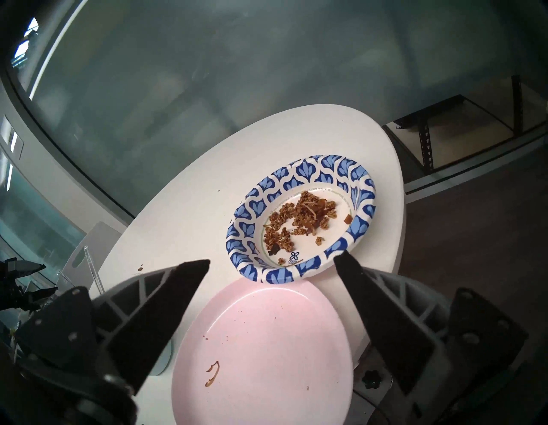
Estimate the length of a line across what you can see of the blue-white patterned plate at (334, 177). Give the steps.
True span ≈ 16.8 cm
Opposite edges: (237, 269), (364, 169)
Span in pixels = √((364 - 237)² + (269 - 169)²) = 162 px
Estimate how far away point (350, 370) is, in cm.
11.9
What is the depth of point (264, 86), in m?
0.770
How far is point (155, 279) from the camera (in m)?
0.082
